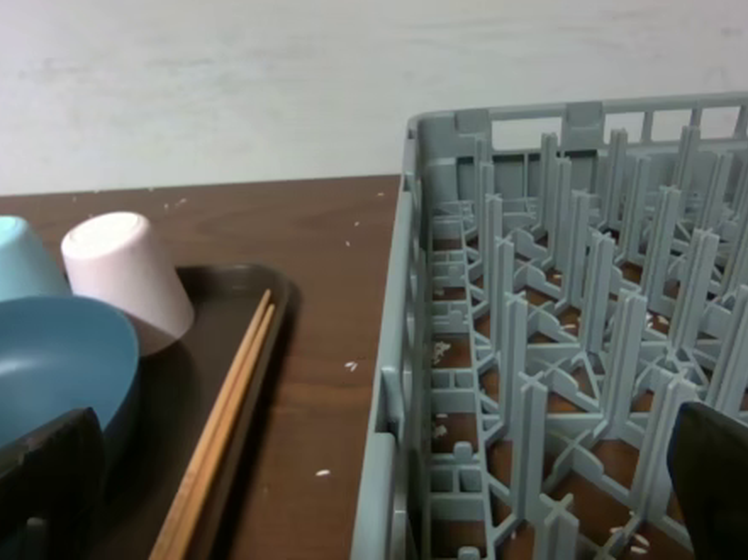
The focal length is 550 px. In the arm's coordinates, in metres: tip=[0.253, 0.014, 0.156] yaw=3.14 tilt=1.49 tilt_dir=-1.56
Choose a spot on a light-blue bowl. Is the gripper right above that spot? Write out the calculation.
Light-blue bowl: pixel (24, 358)
Going straight down, the gripper lands: below the picture
Offset right in the picture ~ -0.259 m
Offset up in the picture ~ 0.214 m
Picture right, in the arm's axes = (cos(yaw), sin(yaw)) = (cos(3.14), sin(3.14)) = (-1.000, 0.002)
Picture up, in the arm's axes = (-sin(yaw), cos(yaw)) = (-0.002, -1.000)
Move = offset right * picture right + offset up * picture up = -0.259 * (-1.000, 0.002) + 0.214 * (-0.002, -1.000) = (0.259, -0.215) m
Target = tip + move = (0.253, 0.014) + (0.259, -0.215) = (0.512, -0.201) m
Distance to move = sqrt(0.259**2 + (-0.215)**2) = 0.337 m
Lined up (within 0.02 m)? 0.337 >= 0.02, so no
